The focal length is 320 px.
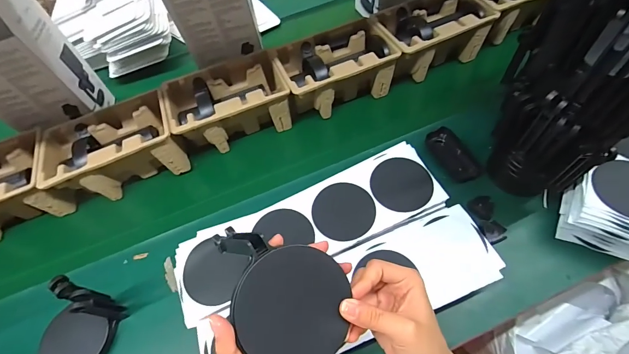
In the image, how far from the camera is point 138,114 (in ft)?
1.950

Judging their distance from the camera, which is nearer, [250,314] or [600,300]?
[250,314]

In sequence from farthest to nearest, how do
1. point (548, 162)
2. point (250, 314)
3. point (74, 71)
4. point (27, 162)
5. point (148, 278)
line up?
point (74, 71)
point (27, 162)
point (148, 278)
point (548, 162)
point (250, 314)

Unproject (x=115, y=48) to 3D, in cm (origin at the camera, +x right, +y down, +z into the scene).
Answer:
(-47.5, -30.6, 76.9)

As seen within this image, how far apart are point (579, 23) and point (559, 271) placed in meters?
0.345

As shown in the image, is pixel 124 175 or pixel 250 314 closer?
pixel 250 314

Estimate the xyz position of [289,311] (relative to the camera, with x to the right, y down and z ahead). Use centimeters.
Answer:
(-2.0, 10.9, 25.5)

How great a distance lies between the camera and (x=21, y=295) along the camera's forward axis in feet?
1.737

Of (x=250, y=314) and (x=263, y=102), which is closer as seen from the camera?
(x=250, y=314)

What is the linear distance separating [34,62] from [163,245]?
404 millimetres

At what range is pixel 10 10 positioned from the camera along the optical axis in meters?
0.535

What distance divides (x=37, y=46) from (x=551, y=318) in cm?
116.6

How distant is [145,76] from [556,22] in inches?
34.16

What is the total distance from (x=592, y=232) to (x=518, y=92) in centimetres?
23.8

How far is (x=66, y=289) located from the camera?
40.8 cm

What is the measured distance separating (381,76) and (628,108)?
0.390 m

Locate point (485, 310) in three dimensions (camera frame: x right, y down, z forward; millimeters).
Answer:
(247, 193, 450)

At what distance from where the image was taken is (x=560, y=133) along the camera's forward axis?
0.370 m

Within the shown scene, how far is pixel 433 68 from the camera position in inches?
28.56

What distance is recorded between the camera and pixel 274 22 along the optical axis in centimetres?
86.6

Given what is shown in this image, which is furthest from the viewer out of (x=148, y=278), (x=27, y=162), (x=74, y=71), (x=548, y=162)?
(x=74, y=71)

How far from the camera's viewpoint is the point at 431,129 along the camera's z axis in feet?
1.909

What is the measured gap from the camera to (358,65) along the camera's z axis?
0.598 m
